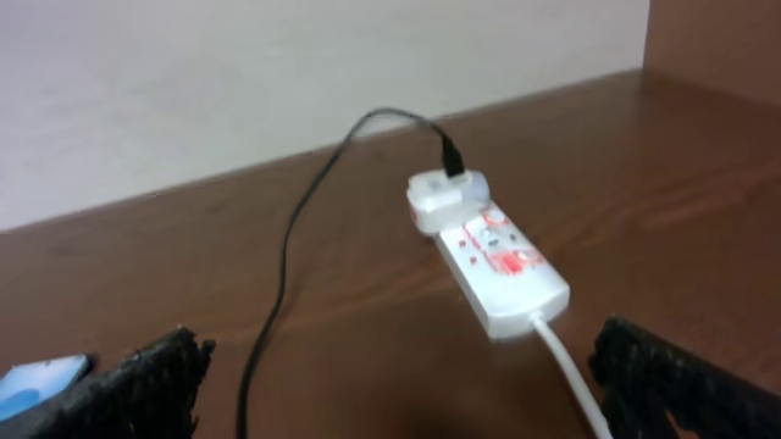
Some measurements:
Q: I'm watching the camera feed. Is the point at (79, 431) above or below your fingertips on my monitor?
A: below
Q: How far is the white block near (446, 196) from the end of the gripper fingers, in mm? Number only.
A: 244
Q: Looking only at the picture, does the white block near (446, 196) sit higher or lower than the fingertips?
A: higher
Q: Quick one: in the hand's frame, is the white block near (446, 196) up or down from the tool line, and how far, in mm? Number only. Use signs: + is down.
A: 50
